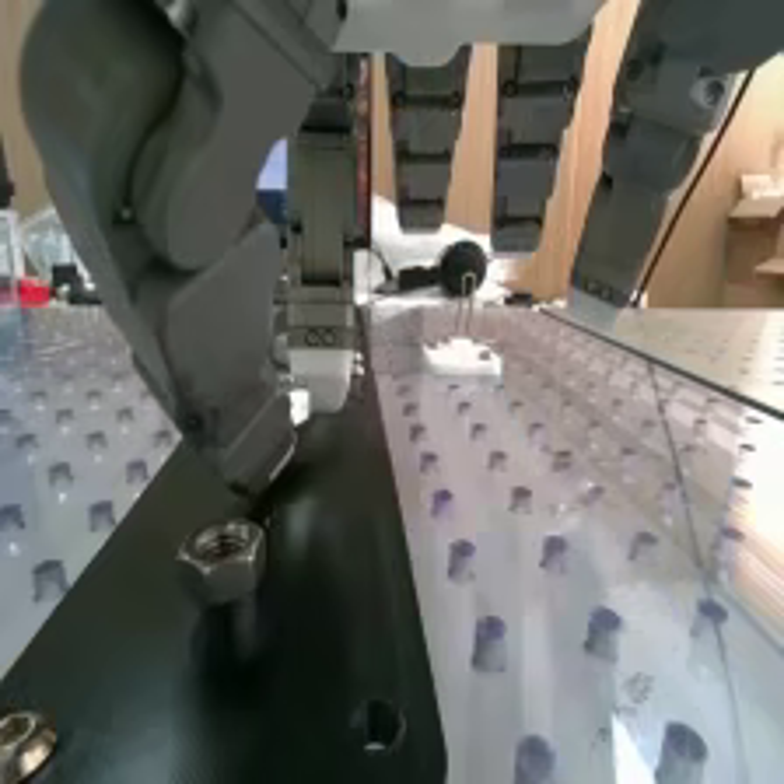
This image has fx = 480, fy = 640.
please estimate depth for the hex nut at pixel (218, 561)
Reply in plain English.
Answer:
It's about 7.6 cm away.
